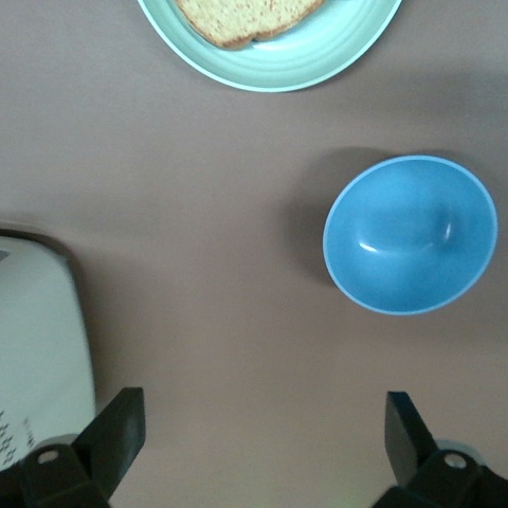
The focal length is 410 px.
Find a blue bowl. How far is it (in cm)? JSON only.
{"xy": [411, 232], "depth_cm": 36.7}
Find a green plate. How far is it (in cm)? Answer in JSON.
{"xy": [331, 39], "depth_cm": 30.5}
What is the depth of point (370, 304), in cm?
35.1
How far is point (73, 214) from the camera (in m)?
0.382
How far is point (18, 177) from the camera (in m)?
0.369
